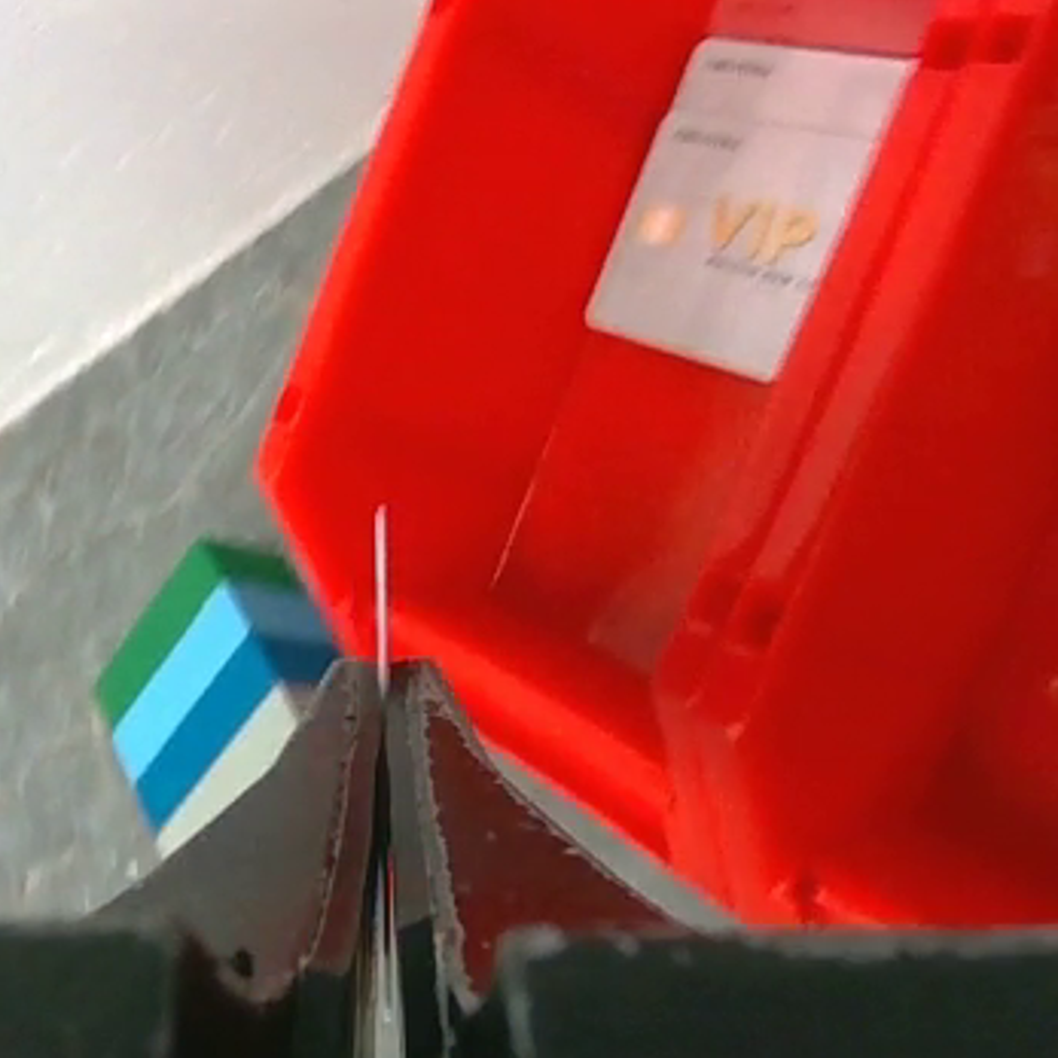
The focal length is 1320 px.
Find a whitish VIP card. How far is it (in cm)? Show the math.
Position in the image: (742, 199)
Endpoints: (681, 356), (803, 50)
Apparent size = √((803 - 681)² + (356 - 50)²) = 329 px
Real size ≈ 7.2 cm
Distance from the camera = focal length · real size / apparent size = 1320 · 7.2 / 329 = 28.9 cm
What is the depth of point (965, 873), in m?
0.226
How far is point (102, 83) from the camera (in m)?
0.368
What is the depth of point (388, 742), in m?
0.116
